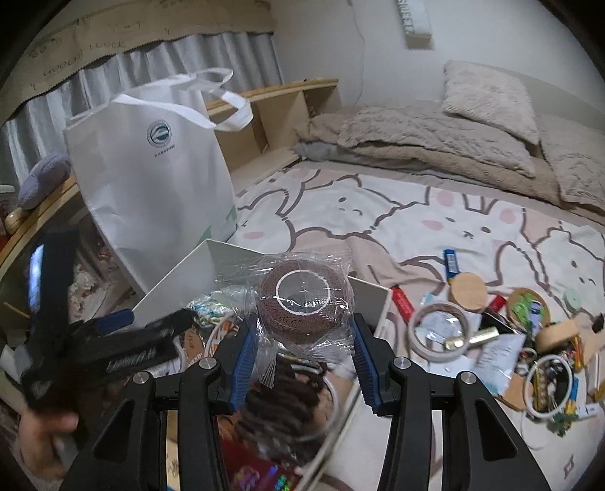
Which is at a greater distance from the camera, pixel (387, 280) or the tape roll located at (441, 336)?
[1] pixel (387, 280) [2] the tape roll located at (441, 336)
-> 1
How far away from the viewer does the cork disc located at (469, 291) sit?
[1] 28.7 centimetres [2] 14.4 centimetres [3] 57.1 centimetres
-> 1
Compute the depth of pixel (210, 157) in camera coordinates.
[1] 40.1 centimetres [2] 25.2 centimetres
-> 1
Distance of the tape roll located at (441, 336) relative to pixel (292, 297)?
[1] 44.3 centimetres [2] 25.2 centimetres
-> 2
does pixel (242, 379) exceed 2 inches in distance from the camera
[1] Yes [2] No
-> 1
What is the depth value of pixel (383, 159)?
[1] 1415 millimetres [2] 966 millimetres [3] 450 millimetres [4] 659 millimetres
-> 4
